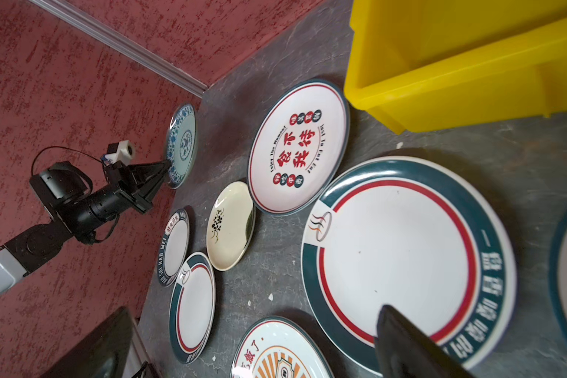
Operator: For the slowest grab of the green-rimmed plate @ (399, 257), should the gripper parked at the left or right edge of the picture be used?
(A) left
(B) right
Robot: A
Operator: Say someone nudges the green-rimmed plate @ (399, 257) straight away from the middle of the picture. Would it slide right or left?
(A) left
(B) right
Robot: B
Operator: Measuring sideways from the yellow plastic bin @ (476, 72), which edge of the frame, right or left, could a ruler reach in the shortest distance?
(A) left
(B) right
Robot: B
